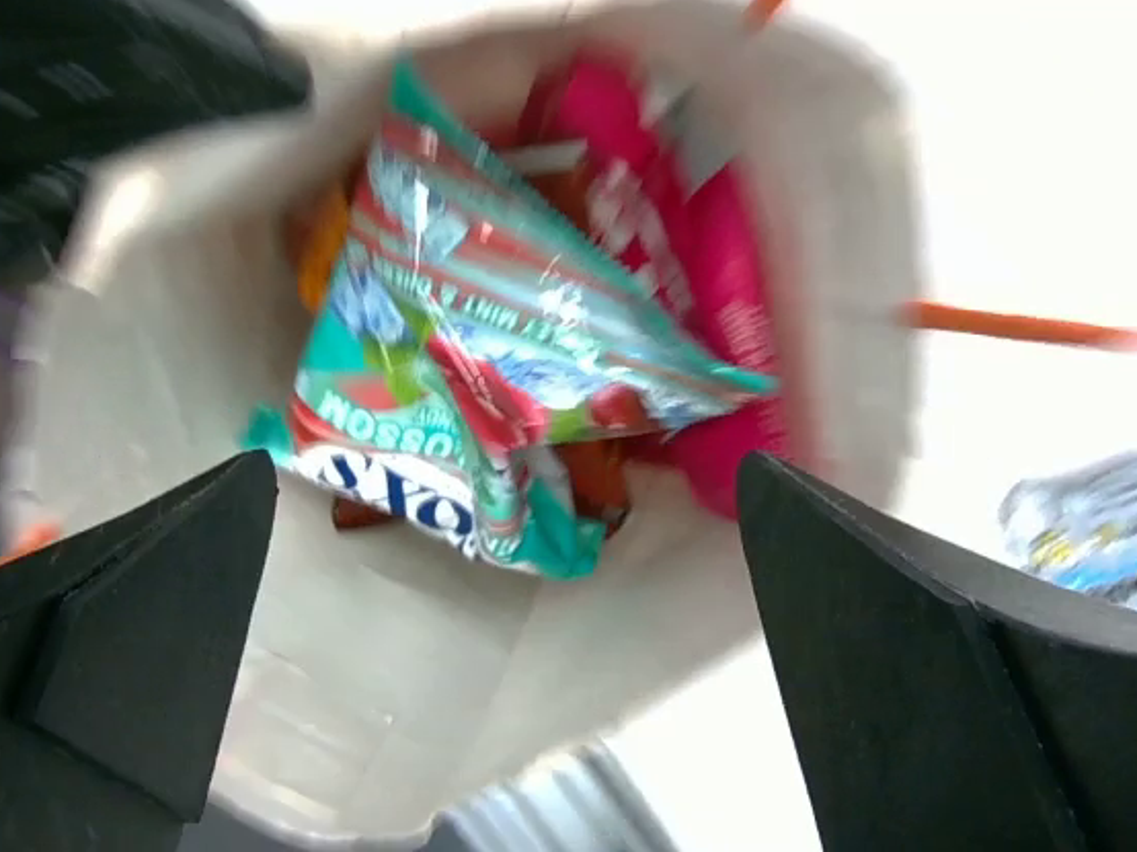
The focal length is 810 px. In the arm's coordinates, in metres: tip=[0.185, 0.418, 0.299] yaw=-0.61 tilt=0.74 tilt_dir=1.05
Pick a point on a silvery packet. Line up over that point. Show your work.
Silvery packet: at (1086, 522)
Going straight down, the gripper lands at: (530, 385)
Offset right in the picture ≈ 0.289 m
Offset up in the picture ≈ -0.101 m
Picture right, in the arm's axes = (cos(yaw), sin(yaw)) = (cos(-0.61), sin(-0.61)) = (0.820, -0.573)
Picture up, in the arm's axes = (-sin(yaw), cos(yaw)) = (0.573, 0.820)
Move = offset right · picture right + offset up · picture up = 0.289 · (0.820, -0.573) + (-0.101) · (0.573, 0.820) = (0.179, -0.248) m
Target = tip + move = (0.185, 0.418) + (0.179, -0.248) = (0.364, 0.170) m
Length of the move = √(0.179² + (-0.248)²) = 0.306 m
Lined up already (within 0.02 m)? 0.306 ≥ 0.02, so no
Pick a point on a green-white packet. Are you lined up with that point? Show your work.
Green-white packet: at (495, 370)
Going straight down, the gripper lands at: (530, 385)
Offset right in the picture ≈ -0.011 m
Offset up in the picture ≈ 0.005 m
Picture right, in the arm's axes = (cos(yaw), sin(yaw)) = (cos(-0.61), sin(-0.61)) = (0.820, -0.573)
Picture up, in the arm's axes = (-sin(yaw), cos(yaw)) = (0.573, 0.820)
Move = offset right · picture right + offset up · picture up = -0.011 · (0.820, -0.573) + 0.005 · (0.573, 0.820) = (-0.006, 0.010) m
Target = tip + move = (0.185, 0.418) + (-0.006, 0.010) = (0.179, 0.428) m
Length of the move = √((-0.006)² + 0.010²) = 0.012 m
Lined up (within 0.02 m)? 0.012 < 0.02, so yes
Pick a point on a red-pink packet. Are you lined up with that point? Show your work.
Red-pink packet: at (690, 265)
Going straight down, the gripper lands at: (530, 385)
Offset right in the picture ≈ 0.048 m
Offset up in the picture ≈ 0.036 m
Picture right, in the arm's axes = (cos(yaw), sin(yaw)) = (cos(-0.61), sin(-0.61)) = (0.820, -0.573)
Picture up, in the arm's axes = (-sin(yaw), cos(yaw)) = (0.573, 0.820)
Move = offset right · picture right + offset up · picture up = 0.048 · (0.820, -0.573) + 0.036 · (0.573, 0.820) = (0.060, 0.002) m
Target = tip + move = (0.185, 0.418) + (0.060, 0.002) = (0.245, 0.420) m
Length of the move = √(0.060² + 0.002²) = 0.060 m
Lined up (within 0.02 m)? 0.060 ≥ 0.02, so no
